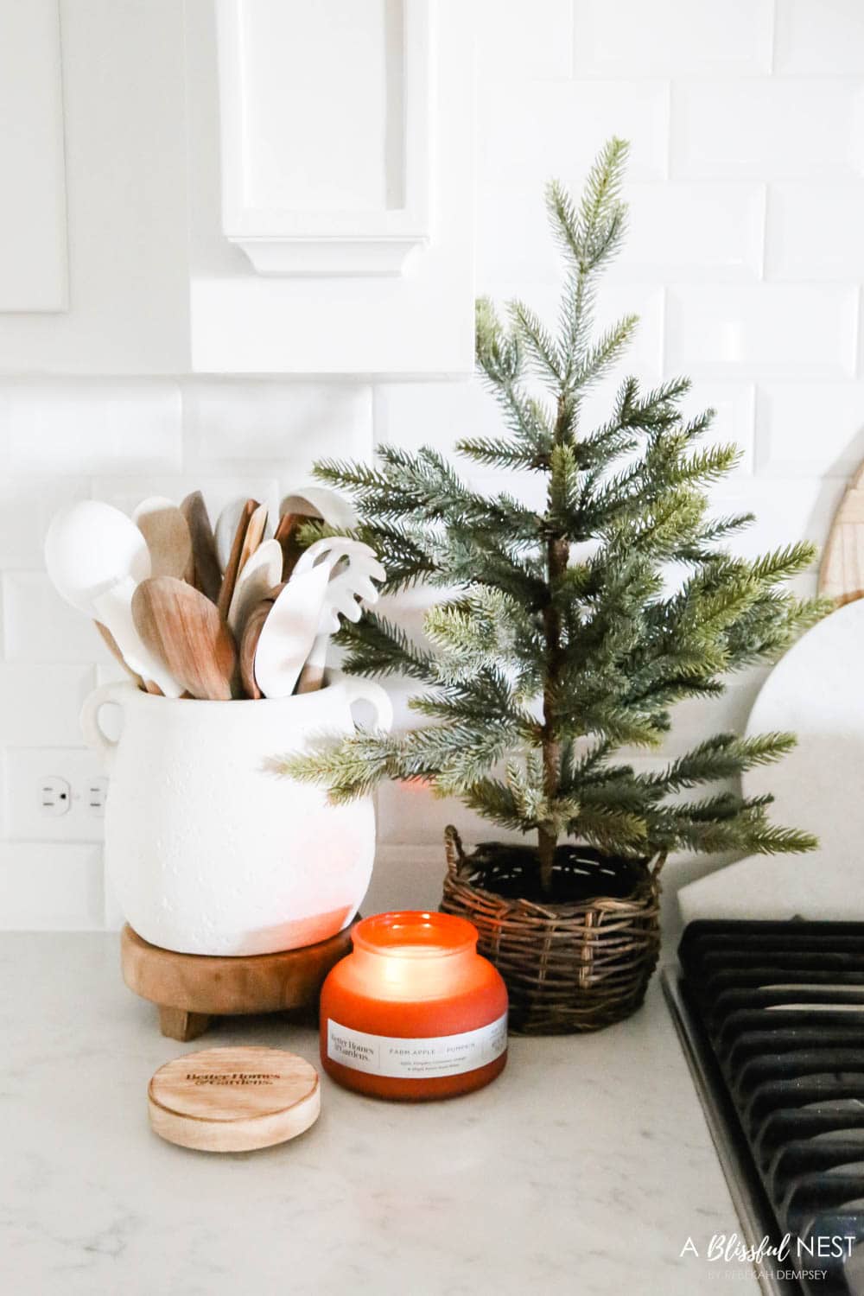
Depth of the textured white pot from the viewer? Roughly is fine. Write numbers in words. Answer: One hundred twenty-one centimetres.
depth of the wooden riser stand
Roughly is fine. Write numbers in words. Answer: One hundred twenty-three centimetres.
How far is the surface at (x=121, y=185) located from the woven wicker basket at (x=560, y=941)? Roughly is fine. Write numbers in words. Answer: Sixty-six centimetres.
